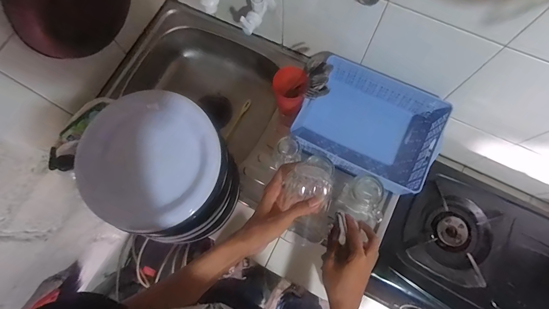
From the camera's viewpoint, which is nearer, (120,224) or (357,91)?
(120,224)

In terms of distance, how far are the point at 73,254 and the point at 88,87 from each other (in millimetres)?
561

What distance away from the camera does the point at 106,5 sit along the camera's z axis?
0.608 m

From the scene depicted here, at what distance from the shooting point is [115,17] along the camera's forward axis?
63.6 centimetres

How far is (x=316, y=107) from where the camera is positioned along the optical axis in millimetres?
825

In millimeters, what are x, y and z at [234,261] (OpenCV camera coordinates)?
(-55, 145, 415)

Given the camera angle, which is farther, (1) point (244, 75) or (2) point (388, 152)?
(1) point (244, 75)

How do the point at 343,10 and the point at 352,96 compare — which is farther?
the point at 352,96

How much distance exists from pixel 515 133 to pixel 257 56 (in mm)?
667

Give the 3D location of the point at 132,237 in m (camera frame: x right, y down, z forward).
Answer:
(-0.572, 0.333, 1.233)

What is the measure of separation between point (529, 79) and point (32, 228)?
118.9cm

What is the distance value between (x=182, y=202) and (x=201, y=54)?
22.29 inches

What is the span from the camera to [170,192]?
1.573ft

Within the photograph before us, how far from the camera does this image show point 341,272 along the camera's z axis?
476 mm

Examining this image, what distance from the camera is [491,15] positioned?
0.451 meters

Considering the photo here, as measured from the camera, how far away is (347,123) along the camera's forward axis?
834 millimetres

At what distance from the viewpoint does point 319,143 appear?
716mm

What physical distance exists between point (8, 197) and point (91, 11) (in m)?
0.438

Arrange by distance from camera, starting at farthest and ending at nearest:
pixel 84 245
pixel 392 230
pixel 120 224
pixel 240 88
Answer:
1. pixel 84 245
2. pixel 240 88
3. pixel 392 230
4. pixel 120 224

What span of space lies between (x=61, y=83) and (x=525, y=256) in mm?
1100

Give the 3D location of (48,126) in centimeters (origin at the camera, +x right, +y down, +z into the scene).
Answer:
(-49.7, -6.1, 67.4)

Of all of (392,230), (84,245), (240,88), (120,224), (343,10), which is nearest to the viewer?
(120,224)

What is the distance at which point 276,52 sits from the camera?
823 mm
